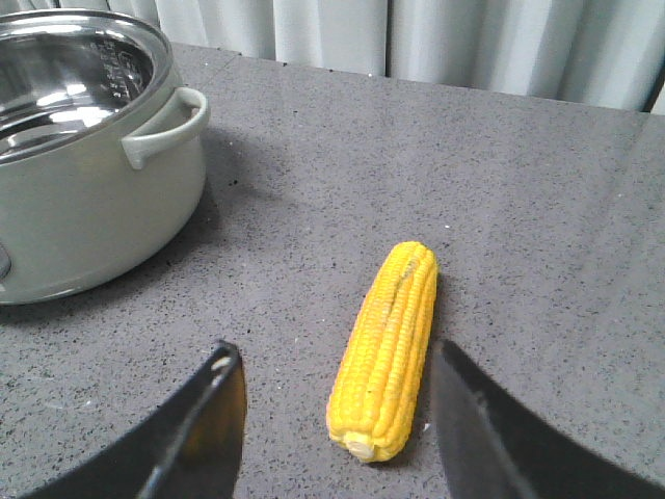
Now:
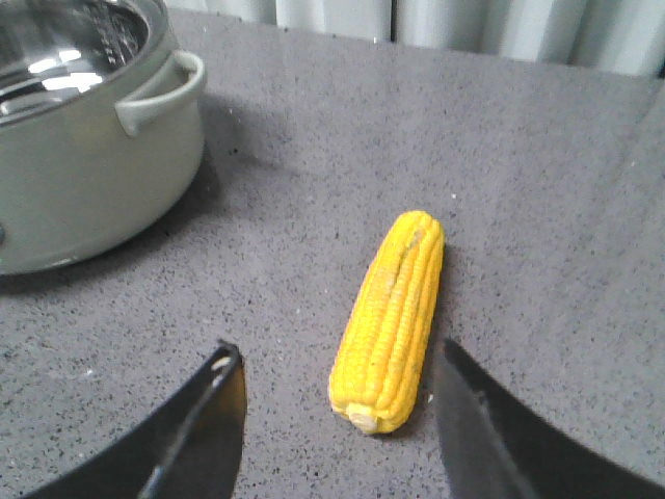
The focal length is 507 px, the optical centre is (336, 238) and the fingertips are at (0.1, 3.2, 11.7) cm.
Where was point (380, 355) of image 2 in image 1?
[377, 382]
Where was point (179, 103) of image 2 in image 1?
[183, 137]
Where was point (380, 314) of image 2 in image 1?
[376, 343]
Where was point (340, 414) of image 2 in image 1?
[337, 443]
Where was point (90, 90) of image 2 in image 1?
[98, 125]
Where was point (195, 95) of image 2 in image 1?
[199, 129]
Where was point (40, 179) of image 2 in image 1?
[46, 210]
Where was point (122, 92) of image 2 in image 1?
[128, 126]
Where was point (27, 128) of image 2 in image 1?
[36, 160]
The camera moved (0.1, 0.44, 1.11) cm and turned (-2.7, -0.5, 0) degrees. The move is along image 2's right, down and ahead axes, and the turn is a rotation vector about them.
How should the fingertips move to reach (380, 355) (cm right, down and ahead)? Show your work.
In image 1: (377, 382)
Lens distortion: small
Corrected for the turn = (377, 382) rotated by (2.7, 0.5, 0) degrees = (381, 357)
Parallax in y = 357 - 355 = 2 px, too small to triangulate
Depth by eye: about 27.3 cm
Right of the camera = (x - centre x) * depth / focal length = (380 - 336) * 27.3 / 507 = 2.4 cm
Down from the camera = (y - centre y) * depth / focal length = (355 - 238) * 27.3 / 507 = 6.3 cm
From the fingertips = (right, down, depth) - fingertips = (2.4, 6.3, 27.3) - (0.1, 3.2, 11.7) = (2.3, 3.1, 15.6) cm
Is that point where the fingertips would close? no
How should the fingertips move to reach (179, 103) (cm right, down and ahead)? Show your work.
In image 1: (183, 137)
Lens distortion: small
Corrected for the turn = (183, 137) rotated by (2.7, 0.5, 0) degrees = (186, 112)
Parallax in y = 112 - 103 = 9 px, too small to triangulate
Depth by eye: about 32.6 cm
Right of the camera = (x - centre x) * depth / focal length = (179 - 336) * 32.6 / 507 = -10.1 cm
Down from the camera = (y - centre y) * depth / focal length = (103 - 238) * 32.6 / 507 = -8.7 cm
From the fingertips = (right, down, depth) - fingertips = (-10.1, -8.7, 32.6) - (0.1, 3.2, 11.7) = (-10.2, -11.9, 20.9) cm
Is that point where the fingertips would close? no
